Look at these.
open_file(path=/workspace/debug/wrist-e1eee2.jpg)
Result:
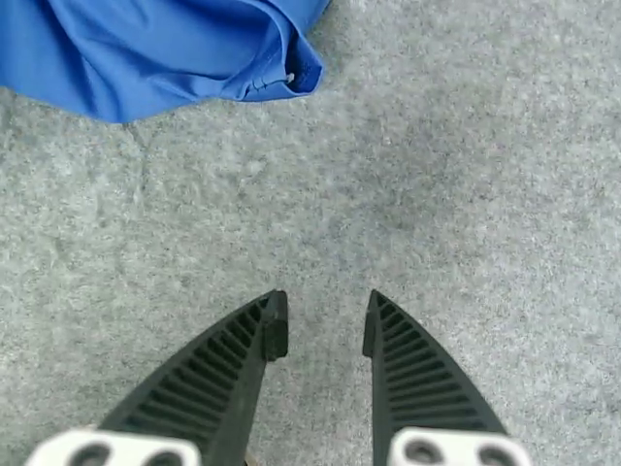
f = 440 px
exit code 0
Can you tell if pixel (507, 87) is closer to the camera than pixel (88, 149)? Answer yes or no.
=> No.
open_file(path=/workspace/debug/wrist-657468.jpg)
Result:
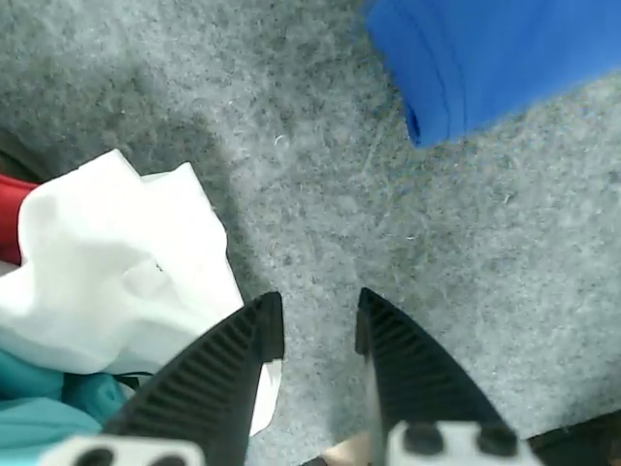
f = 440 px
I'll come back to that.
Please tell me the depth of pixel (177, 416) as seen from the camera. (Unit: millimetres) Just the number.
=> 84
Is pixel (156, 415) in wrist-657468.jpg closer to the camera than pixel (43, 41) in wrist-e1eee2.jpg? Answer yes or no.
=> Yes.
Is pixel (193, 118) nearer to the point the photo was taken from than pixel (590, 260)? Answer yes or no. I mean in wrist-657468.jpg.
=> Yes.
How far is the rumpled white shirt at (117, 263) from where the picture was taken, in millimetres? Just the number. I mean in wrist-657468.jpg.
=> 165
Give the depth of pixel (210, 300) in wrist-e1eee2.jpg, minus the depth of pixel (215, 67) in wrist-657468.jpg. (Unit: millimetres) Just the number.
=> 77
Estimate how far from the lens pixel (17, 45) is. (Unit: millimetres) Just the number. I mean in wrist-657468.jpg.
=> 161
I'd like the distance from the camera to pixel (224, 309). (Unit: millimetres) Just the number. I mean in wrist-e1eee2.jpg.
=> 246
